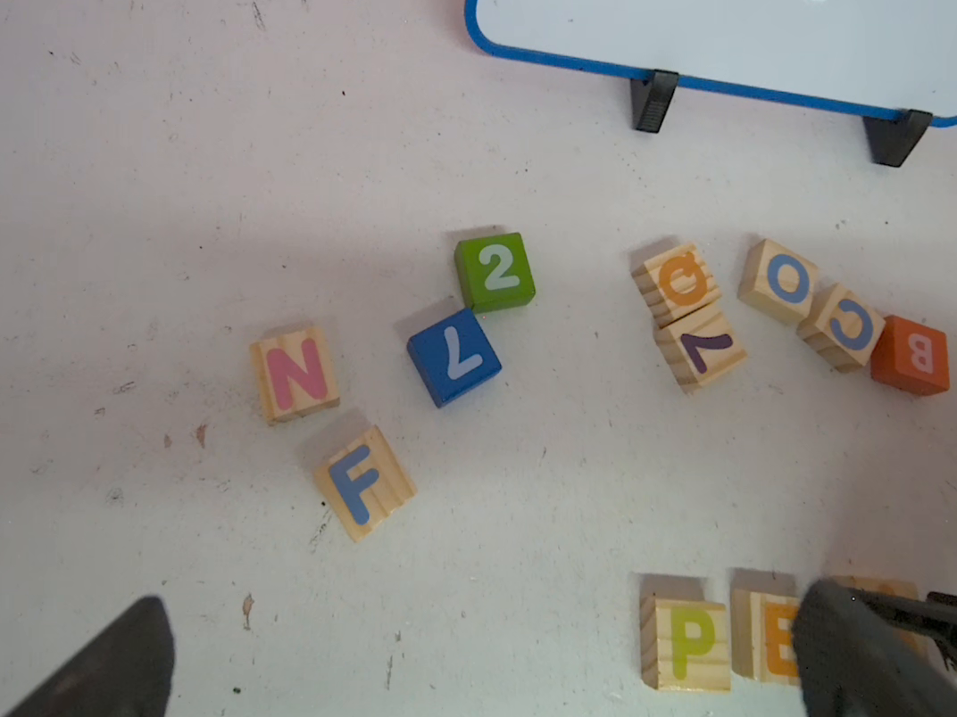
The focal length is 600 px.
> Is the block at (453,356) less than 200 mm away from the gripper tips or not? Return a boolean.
True
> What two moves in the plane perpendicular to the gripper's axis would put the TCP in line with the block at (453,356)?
Left 2 mm, down 46 mm
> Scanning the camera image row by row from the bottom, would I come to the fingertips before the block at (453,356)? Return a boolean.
True
